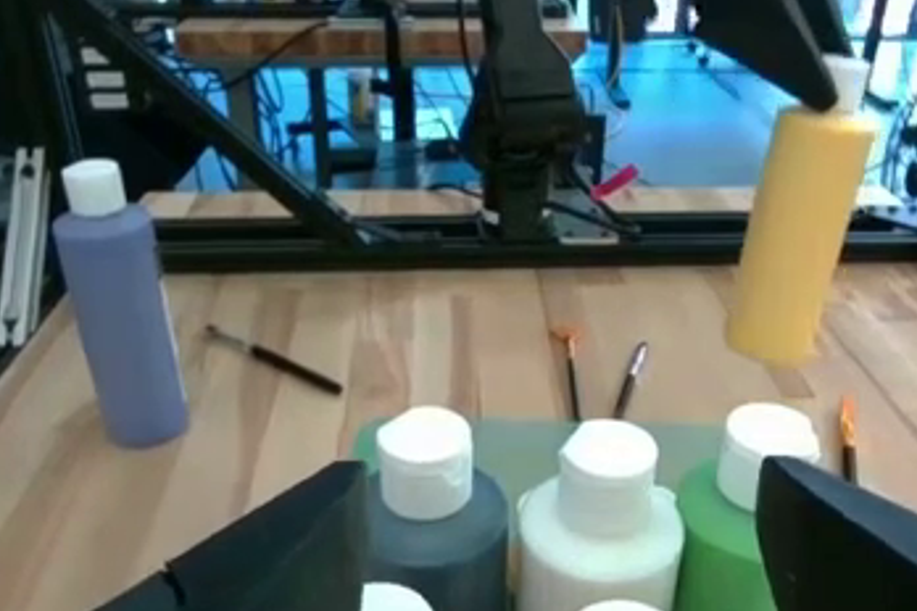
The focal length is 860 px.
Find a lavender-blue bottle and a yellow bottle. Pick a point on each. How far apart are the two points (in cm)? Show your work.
Lavender-blue bottle: at (104, 233), depth ≈ 43.6 cm
Yellow bottle: at (818, 143), depth ≈ 43.0 cm
Gap in the image plane ≈ 36.5 cm
Depth gap = 43.6 - 43.0 = 0.6 cm
Total distance = √(gap in the image plane² + depth gap²) = √(36.5² + 0.6²) = 36.5 cm
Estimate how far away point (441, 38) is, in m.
1.594
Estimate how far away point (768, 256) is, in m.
0.463
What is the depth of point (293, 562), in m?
0.076
